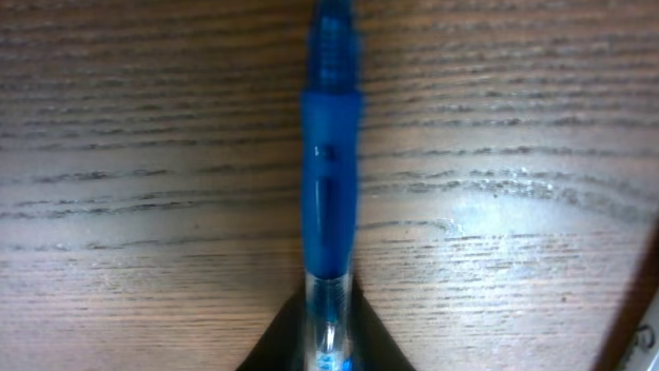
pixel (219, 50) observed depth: 65 millimeters.
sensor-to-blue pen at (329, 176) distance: 72 millimeters.
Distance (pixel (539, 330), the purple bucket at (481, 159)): No purple bucket in view.
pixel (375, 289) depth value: 93 millimeters.
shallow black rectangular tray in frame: No.
